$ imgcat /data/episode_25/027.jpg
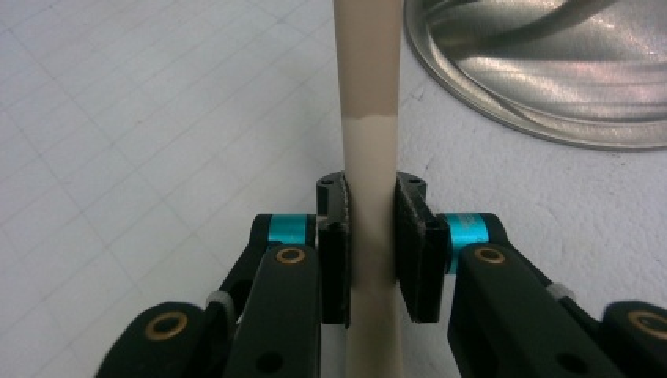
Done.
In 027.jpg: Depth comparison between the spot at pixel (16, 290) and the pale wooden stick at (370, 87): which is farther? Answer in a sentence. The spot at pixel (16, 290) is further away.
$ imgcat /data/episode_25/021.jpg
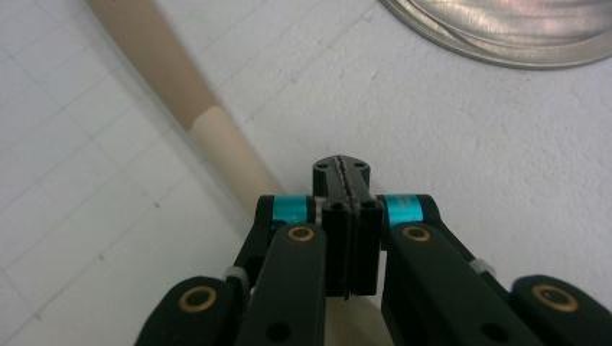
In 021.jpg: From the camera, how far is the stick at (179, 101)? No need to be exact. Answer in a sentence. I'd say 124 millimeters.
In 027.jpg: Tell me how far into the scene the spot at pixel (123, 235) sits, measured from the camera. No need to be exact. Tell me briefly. 120 millimeters from the camera.
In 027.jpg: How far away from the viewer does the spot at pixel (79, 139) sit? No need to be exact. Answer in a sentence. Its depth is about 143 millimeters.
